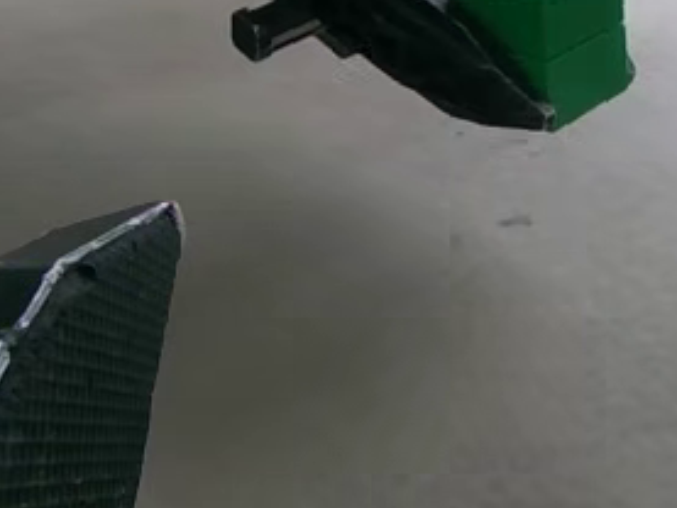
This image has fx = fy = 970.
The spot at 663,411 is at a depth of 0.215 m.
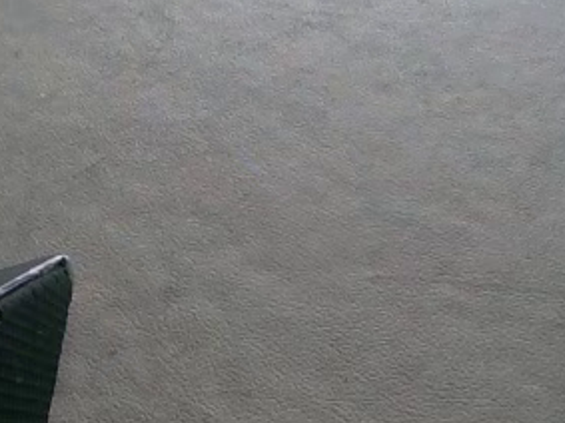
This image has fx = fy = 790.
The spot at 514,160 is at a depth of 0.120 m.
